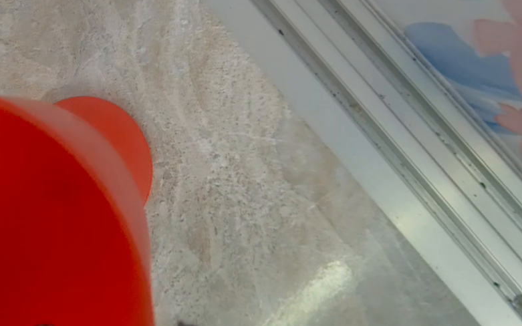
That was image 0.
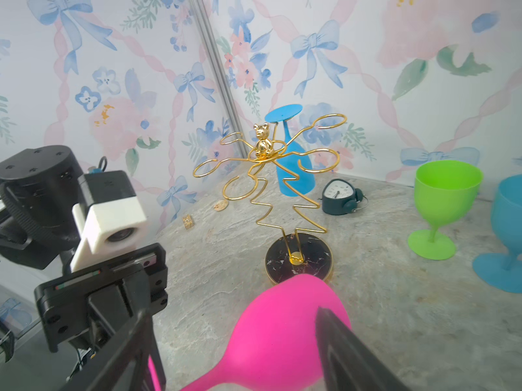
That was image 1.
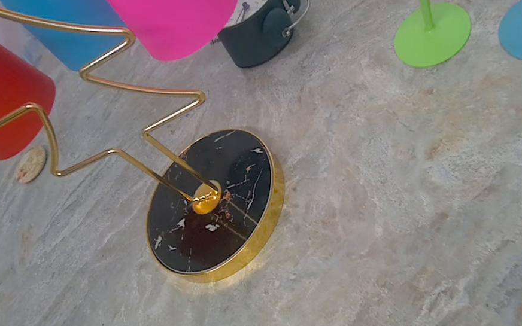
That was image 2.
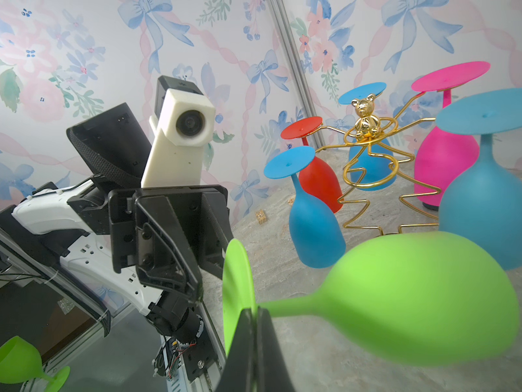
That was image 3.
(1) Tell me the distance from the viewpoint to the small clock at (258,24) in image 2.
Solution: ~47.3 centimeters
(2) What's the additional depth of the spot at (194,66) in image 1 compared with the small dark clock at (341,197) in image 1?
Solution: ~19.6 centimeters
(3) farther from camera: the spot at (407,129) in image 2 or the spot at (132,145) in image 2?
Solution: The spot at (132,145) in image 2
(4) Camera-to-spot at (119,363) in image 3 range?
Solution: ~55.8 centimeters
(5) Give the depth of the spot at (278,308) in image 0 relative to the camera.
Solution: ~25.6 centimeters
